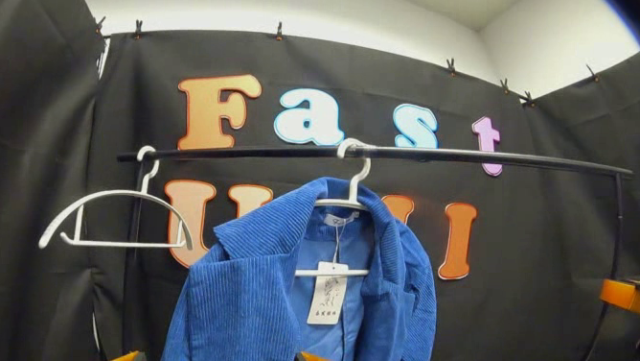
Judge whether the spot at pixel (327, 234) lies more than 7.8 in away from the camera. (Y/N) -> Y
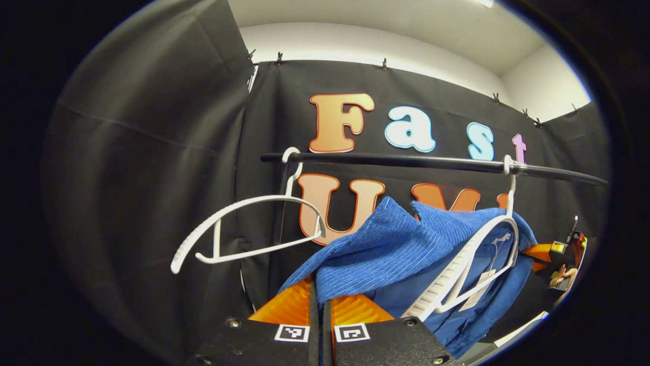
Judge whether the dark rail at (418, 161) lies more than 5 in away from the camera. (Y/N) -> Y
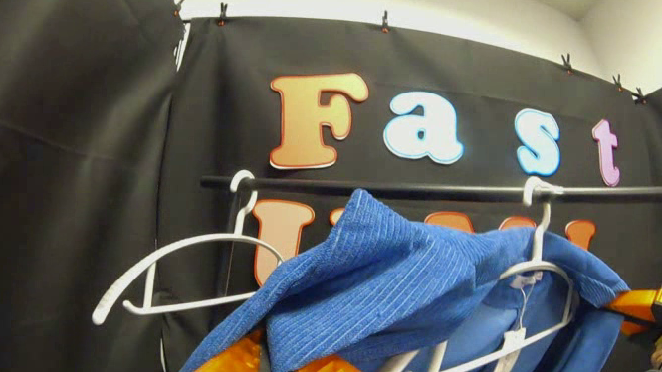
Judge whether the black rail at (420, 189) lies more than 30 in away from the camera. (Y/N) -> N
